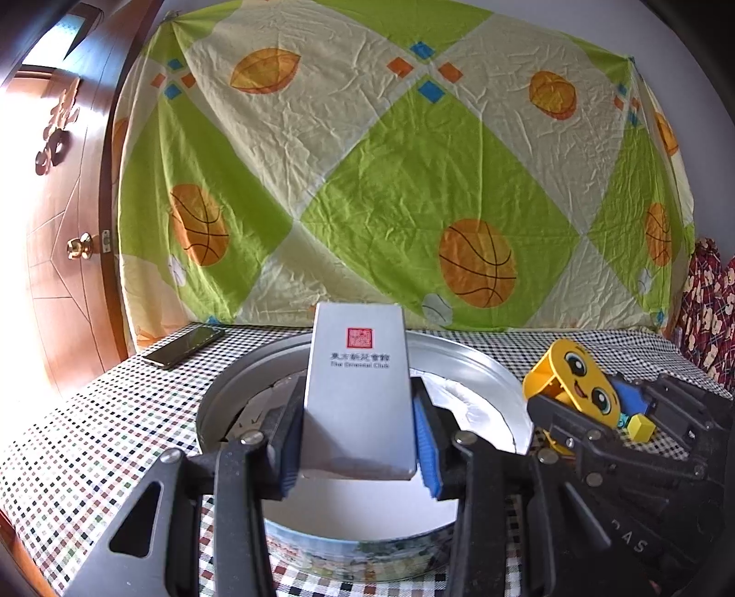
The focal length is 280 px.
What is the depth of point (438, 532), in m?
0.092
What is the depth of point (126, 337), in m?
0.512
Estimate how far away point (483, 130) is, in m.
0.370
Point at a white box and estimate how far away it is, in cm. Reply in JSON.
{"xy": [358, 411], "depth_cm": 9.7}
